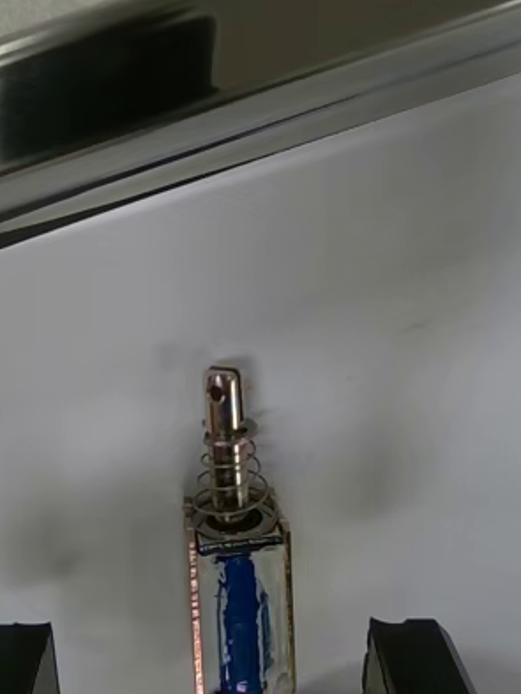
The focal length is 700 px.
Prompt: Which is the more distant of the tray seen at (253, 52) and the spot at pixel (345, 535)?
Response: Looks like the spot at pixel (345, 535).

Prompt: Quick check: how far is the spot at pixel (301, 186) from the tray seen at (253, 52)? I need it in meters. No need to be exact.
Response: It comes to 0.03 m.

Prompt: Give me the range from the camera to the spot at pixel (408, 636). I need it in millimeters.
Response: Roughly 99 mm from the viewpoint.

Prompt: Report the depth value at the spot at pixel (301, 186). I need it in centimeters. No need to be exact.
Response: Depth: 10 cm.

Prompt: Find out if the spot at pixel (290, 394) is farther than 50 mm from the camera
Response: yes

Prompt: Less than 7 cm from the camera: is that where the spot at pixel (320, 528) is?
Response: no

